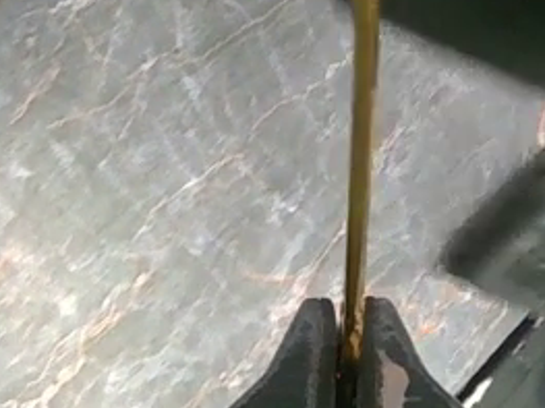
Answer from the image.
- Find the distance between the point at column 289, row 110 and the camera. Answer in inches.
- Depth: 12.3 in.
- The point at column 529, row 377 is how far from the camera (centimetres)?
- Depth: 42.4 cm.
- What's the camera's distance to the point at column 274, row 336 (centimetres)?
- The point at column 274, row 336 sits about 32.2 cm away.
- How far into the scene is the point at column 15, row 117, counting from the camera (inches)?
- Somewhere near 10.0 in.
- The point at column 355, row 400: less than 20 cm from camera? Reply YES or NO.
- YES.
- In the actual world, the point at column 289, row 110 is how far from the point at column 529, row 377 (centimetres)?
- Roughly 20.1 cm in a straight line.
